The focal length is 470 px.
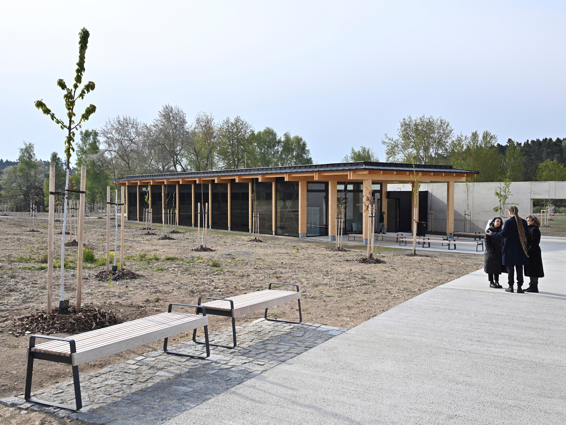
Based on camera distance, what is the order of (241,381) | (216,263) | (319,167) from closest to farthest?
(241,381)
(216,263)
(319,167)

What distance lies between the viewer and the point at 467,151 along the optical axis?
45.8 meters

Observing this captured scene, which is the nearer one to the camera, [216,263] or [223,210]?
[216,263]

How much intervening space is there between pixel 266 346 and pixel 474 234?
2083 cm

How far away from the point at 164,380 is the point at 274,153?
62698mm

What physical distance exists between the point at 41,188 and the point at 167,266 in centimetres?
6368

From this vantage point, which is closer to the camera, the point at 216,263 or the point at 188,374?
the point at 188,374

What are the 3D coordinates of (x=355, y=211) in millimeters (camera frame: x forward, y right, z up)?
(24936, 3814, 37)

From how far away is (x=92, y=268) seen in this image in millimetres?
12242

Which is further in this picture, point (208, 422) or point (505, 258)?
point (505, 258)

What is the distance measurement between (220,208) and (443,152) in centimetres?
2744

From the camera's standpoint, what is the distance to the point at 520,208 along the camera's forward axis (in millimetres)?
25269

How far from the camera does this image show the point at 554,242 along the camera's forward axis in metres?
22.2

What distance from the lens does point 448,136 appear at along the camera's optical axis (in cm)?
4708

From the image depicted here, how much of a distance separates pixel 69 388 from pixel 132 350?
126 centimetres

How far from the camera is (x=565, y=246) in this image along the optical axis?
20116 millimetres

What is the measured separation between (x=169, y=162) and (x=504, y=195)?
39949mm

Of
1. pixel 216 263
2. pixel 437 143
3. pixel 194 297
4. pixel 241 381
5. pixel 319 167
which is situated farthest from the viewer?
pixel 437 143

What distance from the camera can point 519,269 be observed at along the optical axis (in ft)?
30.6

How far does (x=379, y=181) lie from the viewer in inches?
1035

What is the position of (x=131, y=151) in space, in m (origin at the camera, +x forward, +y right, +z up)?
(55.80, -17.83, 7.21)

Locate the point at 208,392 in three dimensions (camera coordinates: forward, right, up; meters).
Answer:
(4.32, -0.68, -1.64)

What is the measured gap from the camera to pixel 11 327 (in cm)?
649
